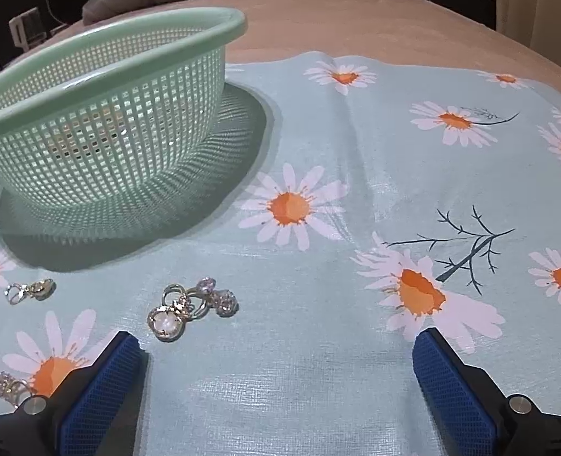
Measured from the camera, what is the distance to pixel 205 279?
13.6 cm

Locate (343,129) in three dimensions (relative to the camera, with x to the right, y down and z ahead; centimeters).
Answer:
(3.9, -6.2, 20.2)

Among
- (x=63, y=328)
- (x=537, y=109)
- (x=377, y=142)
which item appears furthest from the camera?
(x=537, y=109)

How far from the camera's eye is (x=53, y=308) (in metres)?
0.12

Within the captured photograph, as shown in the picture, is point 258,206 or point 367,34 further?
point 367,34

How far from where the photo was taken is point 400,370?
0.329ft

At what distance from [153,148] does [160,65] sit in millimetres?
50

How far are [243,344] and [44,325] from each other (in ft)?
0.30

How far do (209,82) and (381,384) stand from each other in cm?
15.7

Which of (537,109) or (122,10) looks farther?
(122,10)

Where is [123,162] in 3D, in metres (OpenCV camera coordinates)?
(-0.076, -0.033, 0.150)

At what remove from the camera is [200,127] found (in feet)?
0.59

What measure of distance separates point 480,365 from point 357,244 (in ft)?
0.24

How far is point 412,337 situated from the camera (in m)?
0.11

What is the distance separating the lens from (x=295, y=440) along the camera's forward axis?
8.7 centimetres

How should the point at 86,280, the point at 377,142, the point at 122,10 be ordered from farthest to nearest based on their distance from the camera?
the point at 122,10 > the point at 377,142 > the point at 86,280

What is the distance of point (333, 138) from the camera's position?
197mm

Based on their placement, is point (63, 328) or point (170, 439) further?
point (63, 328)

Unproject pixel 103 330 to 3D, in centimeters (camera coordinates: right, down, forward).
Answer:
(-7.1, 4.1, 11.7)

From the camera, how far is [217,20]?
20.0 cm

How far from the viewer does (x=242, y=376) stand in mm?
104

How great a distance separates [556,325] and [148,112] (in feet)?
0.65

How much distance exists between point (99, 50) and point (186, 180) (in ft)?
0.60
